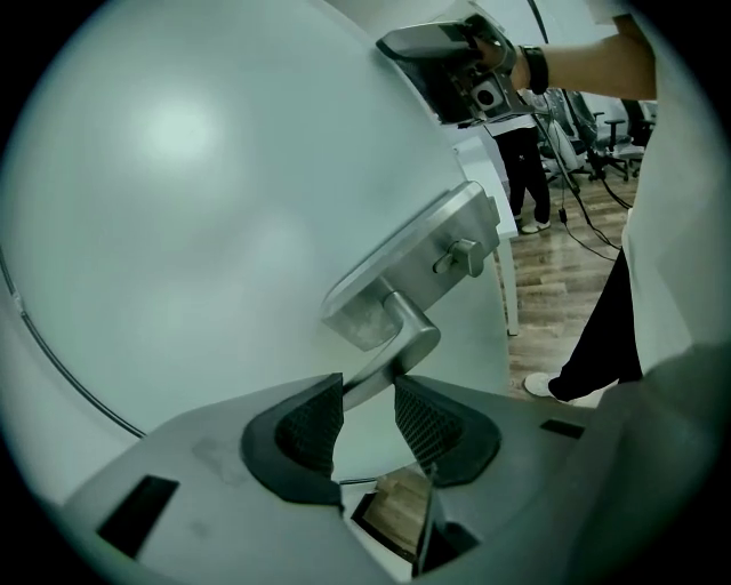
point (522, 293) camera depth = 0.902 m
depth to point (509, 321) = 0.739 m
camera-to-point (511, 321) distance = 0.740 m
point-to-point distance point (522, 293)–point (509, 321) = 0.346 m
